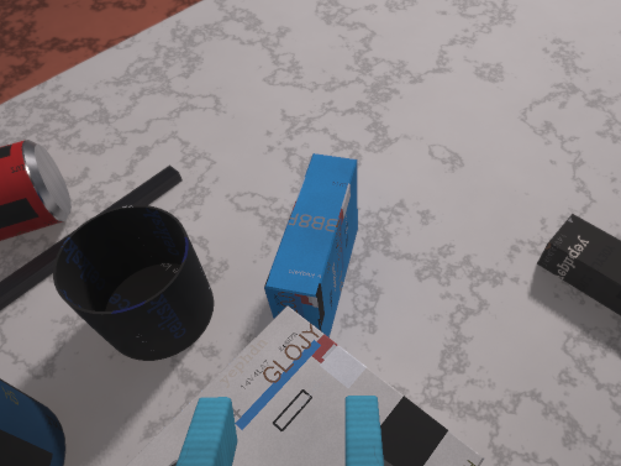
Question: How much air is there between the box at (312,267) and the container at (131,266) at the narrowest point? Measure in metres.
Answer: ~0.044 metres

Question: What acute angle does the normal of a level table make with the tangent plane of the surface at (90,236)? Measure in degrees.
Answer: ~0 degrees

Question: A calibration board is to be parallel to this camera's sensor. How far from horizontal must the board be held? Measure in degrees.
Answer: ~37 degrees

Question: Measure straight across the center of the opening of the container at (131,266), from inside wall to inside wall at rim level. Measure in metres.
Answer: ~0.062 metres

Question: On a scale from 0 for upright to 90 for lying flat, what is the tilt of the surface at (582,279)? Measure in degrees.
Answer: ~0 degrees

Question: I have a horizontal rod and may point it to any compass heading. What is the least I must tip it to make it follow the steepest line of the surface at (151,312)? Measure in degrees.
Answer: ~90 degrees

